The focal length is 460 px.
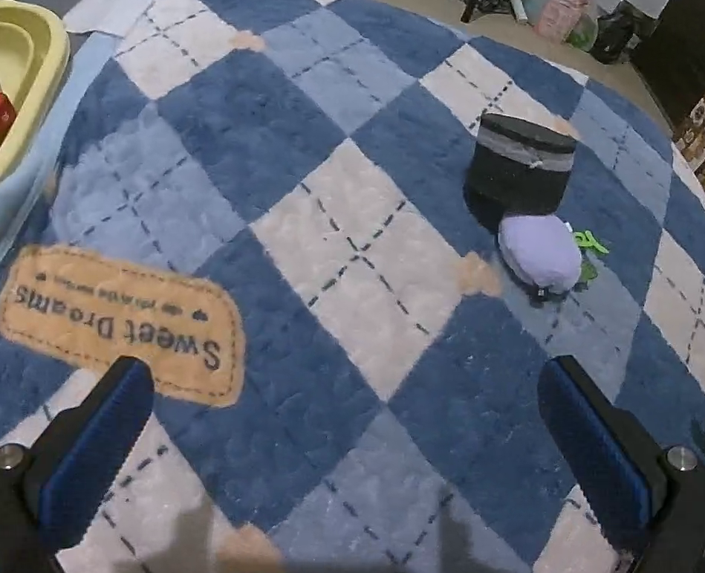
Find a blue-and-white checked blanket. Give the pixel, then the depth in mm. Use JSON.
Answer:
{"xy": [273, 155], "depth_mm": 287}

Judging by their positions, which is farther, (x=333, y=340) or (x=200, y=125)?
(x=200, y=125)

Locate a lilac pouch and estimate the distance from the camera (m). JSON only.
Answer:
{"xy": [538, 250], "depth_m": 0.274}

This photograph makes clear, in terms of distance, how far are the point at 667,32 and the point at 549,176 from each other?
224.4 centimetres

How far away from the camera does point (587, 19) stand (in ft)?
5.238

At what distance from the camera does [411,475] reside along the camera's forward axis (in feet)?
0.711

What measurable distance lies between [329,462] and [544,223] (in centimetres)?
20.1

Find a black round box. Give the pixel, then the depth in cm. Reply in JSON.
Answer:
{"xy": [518, 171], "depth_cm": 26.8}

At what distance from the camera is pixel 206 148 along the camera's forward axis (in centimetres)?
27.7

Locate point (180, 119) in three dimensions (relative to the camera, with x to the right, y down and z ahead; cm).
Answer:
(-11.8, -11.2, 28.2)

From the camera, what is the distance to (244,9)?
1.150 feet

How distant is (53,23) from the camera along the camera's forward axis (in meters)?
0.260

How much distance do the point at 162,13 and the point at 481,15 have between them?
5.583ft

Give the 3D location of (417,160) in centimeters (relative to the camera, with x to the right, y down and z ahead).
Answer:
(4.6, -8.8, 31.3)

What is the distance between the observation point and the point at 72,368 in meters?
0.197

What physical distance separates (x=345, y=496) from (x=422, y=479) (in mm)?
40

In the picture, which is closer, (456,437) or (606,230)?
(456,437)

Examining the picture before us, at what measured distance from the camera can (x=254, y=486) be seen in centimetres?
19.7

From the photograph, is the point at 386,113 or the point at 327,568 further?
the point at 386,113

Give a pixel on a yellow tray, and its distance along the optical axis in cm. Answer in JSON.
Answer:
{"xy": [47, 36], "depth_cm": 25.5}

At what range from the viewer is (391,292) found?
0.262 meters
